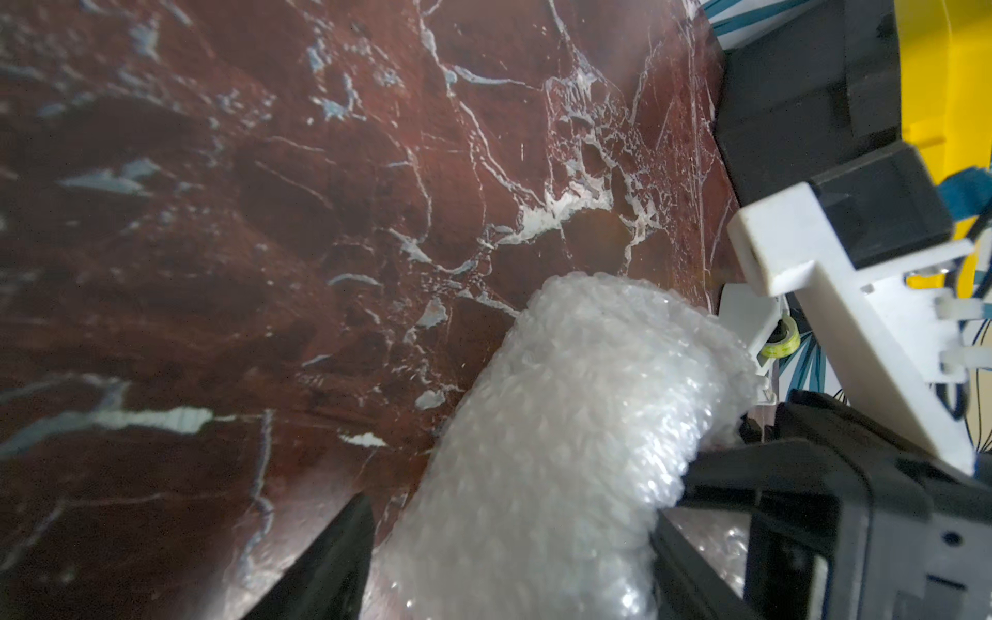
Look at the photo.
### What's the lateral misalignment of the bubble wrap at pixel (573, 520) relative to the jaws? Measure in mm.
right by 19 millimetres

